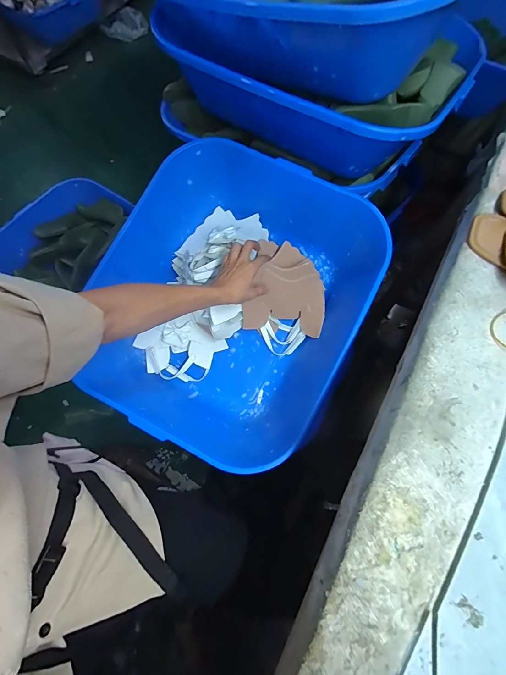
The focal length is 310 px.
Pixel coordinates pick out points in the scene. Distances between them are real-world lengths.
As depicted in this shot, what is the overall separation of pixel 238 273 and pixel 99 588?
511 mm

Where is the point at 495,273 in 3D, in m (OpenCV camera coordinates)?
(0.321, -0.085, 0.409)

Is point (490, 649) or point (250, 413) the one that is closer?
point (490, 649)

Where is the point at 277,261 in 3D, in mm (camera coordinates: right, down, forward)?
(57, -172, 700)

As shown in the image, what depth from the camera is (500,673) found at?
26.9 cm

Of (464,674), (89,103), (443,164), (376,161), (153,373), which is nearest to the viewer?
(464,674)

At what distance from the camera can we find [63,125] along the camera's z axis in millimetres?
1435

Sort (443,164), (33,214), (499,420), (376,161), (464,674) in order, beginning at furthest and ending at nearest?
(443,164) > (33,214) > (376,161) > (499,420) > (464,674)

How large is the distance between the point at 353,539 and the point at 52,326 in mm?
357

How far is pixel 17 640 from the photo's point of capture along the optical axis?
275mm

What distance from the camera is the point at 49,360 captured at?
0.286 m

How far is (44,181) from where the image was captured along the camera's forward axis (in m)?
1.338

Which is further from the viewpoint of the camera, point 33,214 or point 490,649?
point 33,214

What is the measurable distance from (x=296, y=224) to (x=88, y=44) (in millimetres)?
1696

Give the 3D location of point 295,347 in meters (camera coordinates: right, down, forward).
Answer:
(0.100, 0.024, 0.717)

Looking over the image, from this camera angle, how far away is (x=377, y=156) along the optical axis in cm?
60.1

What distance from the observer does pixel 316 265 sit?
76.9 centimetres

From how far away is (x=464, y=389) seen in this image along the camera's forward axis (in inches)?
14.25

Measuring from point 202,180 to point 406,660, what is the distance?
826 millimetres

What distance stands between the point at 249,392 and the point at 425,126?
1.991ft

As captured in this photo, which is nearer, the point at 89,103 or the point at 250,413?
the point at 250,413

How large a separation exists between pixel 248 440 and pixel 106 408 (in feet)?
2.034

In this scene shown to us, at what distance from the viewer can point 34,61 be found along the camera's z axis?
1.431 metres
